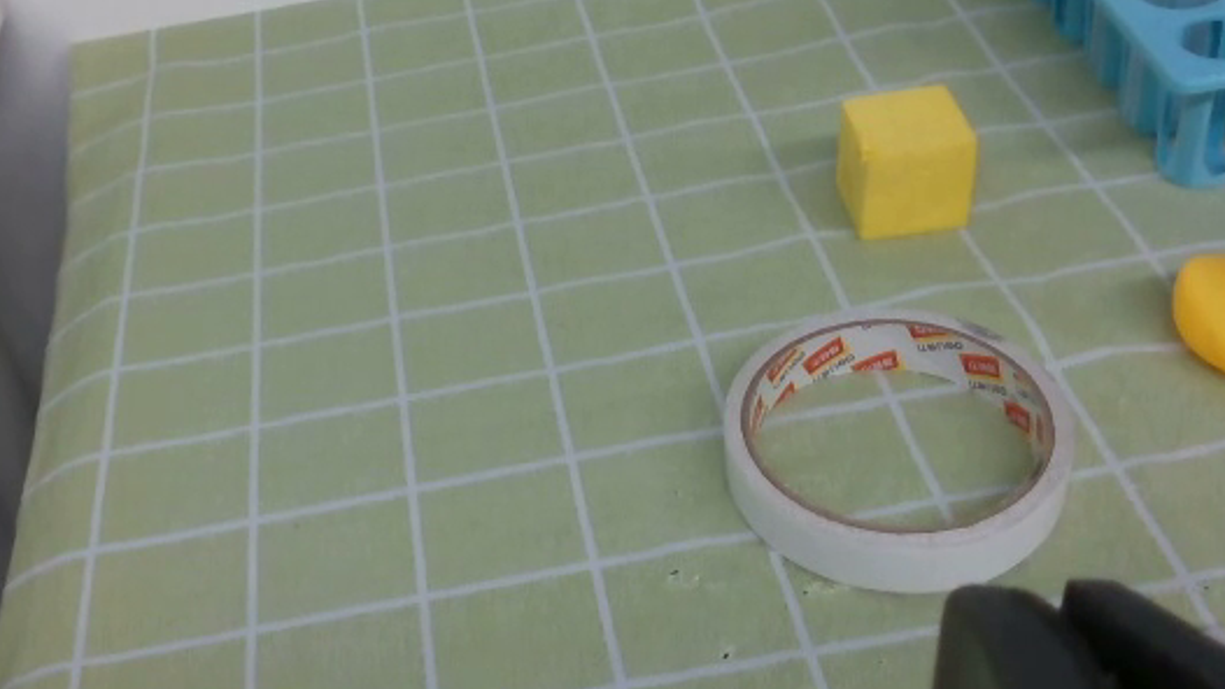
> What's the depth to the yellow duck @ (1212,280)? Report lengths in mm.
426 mm.
> How wide does the hand have to open to take the tape roll @ (855,552)? Report lengths in mm.
92 mm.
> How much distance separates the camera from the tape roll @ (855,552)? Report lengths in mm.
376 mm.
